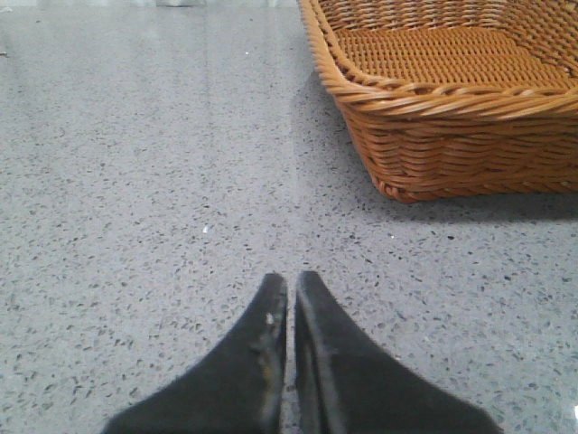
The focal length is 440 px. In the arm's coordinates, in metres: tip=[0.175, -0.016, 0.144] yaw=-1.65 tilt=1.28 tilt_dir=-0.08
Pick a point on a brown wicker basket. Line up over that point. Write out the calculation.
Brown wicker basket: pixel (454, 92)
Where the gripper would land: (283, 404)
Offset right in the image ~ 0.062 m
Offset up in the image ~ 0.088 m
Image right, in the arm's axes = (cos(yaw), sin(yaw)) = (cos(-1.65), sin(-1.65)) = (-0.079, -0.997)
Image up, in the arm's axes = (-sin(yaw), cos(yaw)) = (0.997, -0.079)
Move = offset right * image right + offset up * image up = 0.062 * (-0.079, -0.997) + 0.088 * (0.997, -0.079) = (0.083, -0.069) m
Goal = tip + move = (0.175, -0.016) + (0.083, -0.069) = (0.258, -0.085) m
Length of the move = sqrt(0.083**2 + (-0.069)**2) = 0.108 m
Already lined up (within 0.02 m)? 0.108 >= 0.02, so no
